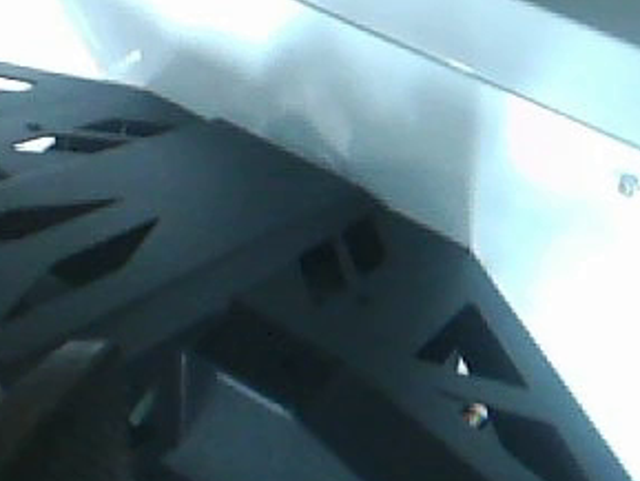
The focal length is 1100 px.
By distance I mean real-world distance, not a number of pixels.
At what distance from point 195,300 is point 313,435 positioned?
5.6 centimetres

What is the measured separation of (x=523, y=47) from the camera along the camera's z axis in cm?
38.4

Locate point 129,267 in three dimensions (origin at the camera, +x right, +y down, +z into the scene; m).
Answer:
(-0.057, 0.008, 0.340)

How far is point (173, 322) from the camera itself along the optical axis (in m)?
0.33

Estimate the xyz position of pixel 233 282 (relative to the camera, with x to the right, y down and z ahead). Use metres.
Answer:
(-0.027, 0.013, 0.351)

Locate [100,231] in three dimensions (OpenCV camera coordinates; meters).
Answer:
(-0.068, -0.003, 0.353)

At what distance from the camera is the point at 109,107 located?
1.510 ft

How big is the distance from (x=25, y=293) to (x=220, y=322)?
57mm

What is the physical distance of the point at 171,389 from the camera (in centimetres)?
33.9

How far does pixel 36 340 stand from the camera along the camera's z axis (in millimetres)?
295

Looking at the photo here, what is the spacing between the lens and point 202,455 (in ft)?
1.16

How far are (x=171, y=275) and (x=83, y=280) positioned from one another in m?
0.03

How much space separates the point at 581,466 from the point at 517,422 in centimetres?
2.5

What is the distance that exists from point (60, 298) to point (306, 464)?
8.2cm

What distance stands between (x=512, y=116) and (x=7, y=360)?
0.20m

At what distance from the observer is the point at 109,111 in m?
0.46

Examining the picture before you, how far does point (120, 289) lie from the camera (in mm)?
326

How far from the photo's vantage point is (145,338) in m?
0.32
